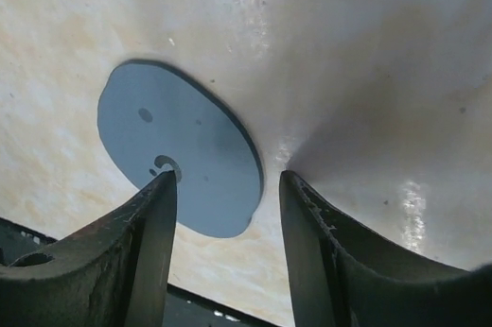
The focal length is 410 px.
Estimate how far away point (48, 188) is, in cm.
26.6
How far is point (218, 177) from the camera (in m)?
0.17
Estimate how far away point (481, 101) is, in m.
0.10
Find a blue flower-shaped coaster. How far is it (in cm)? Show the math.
Position in the image: (167, 127)
Edge pixels: (107, 85), (255, 207)
Size in the image = sqrt((255 - 107)^2 + (207 - 85)^2) = 192 px
Real size: about 7.9 cm
Distance = focal length * real size / size in the image = 410 * 7.9 / 192 = 16.9 cm
